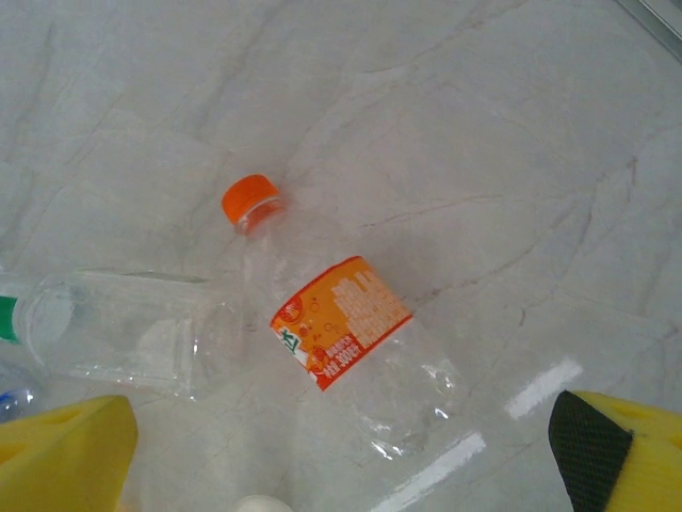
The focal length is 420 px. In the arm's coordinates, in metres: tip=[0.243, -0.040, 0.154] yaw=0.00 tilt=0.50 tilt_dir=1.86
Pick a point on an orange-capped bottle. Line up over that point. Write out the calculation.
Orange-capped bottle: pixel (341, 320)
Where the gripper would land: (374, 341)
Offset right in the picture ~ -0.015 m
Offset up in the picture ~ 0.009 m
Picture right, in the arm's axes = (cos(yaw), sin(yaw)) = (cos(0.00), sin(0.00)) = (1.000, 0.000)
Picture up, in the arm's axes = (-sin(yaw), cos(yaw)) = (0.000, 1.000)
Move = offset right * picture right + offset up * picture up = -0.015 * (1.000, 0.000) + 0.009 * (0.000, 1.000) = (-0.015, 0.009) m
Goal = tip + move = (0.243, -0.040) + (-0.015, 0.009) = (0.228, -0.031) m
Distance to move = sqrt((-0.015)**2 + 0.009**2) = 0.017 m
Lined up before the move (within 0.02 m)? 0.017 < 0.02, so yes
